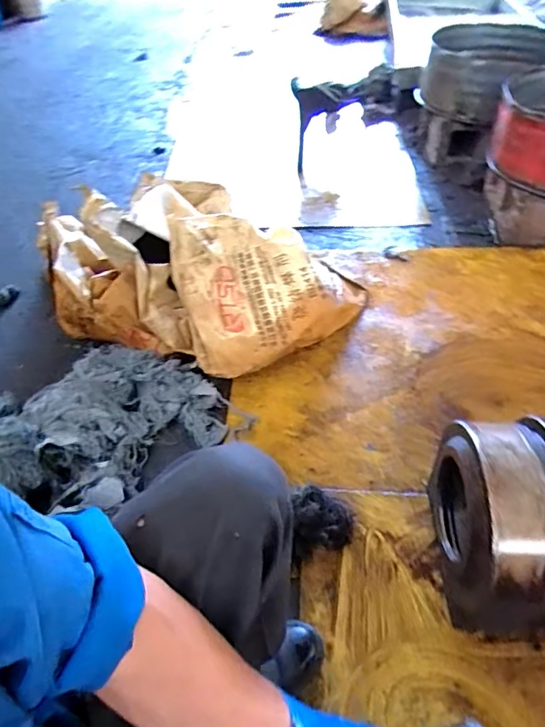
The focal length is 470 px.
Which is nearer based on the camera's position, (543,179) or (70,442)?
(70,442)

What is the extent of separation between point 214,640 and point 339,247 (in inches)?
52.40

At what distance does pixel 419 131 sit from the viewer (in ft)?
6.864

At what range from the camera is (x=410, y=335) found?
1267 mm

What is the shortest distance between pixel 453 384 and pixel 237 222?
0.664 m

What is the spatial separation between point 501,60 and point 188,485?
7.112 ft

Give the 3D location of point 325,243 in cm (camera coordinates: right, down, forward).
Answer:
(17.6, -40.1, 156.4)

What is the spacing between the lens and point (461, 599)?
0.705 metres

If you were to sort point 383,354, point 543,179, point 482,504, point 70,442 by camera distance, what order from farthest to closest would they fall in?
point 543,179, point 383,354, point 70,442, point 482,504

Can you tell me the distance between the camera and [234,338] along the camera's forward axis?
110.0 cm

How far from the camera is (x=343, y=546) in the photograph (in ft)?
2.868

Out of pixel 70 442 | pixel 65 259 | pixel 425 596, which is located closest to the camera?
pixel 425 596

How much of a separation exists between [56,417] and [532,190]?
1.453 m

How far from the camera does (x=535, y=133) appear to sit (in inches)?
51.44

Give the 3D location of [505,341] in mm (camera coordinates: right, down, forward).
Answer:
(615, -57, 1236)

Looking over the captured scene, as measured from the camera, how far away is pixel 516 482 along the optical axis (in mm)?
644

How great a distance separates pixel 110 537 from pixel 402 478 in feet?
2.406

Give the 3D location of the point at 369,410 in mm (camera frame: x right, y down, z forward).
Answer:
(229, 111, 1106)

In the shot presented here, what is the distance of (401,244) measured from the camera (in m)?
1.530

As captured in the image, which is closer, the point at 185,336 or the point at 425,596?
the point at 425,596

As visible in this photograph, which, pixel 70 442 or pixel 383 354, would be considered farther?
pixel 383 354

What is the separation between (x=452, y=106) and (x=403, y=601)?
6.226ft

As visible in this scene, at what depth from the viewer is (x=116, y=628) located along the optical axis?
1.118ft
